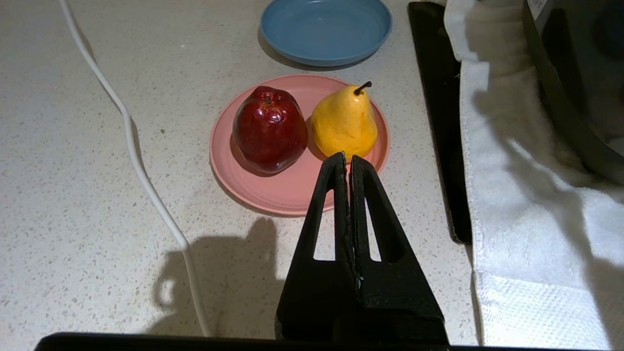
Question: I'd like to know the width of the red apple. (in millimeters) Leave out the unit.
Answer: 62

Question: Of the yellow pear and the blue plate at (325, 33), which sits deeper in the scene?
Answer: blue plate

Question: What is the depth value of the white towel? (in millimeters) Leave out the unit.
Answer: 298

